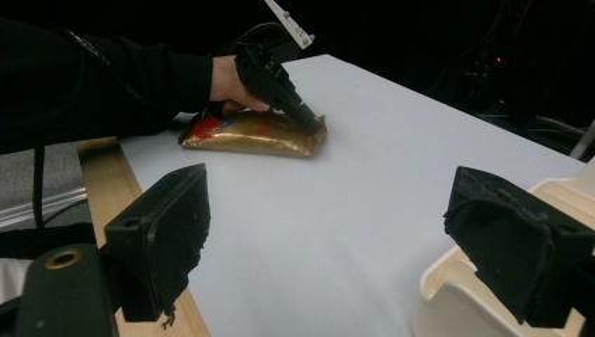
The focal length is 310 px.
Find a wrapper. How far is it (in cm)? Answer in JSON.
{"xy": [253, 132], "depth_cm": 39.6}
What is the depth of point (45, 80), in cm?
30.6
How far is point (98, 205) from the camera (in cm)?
33.6
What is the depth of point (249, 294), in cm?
24.4
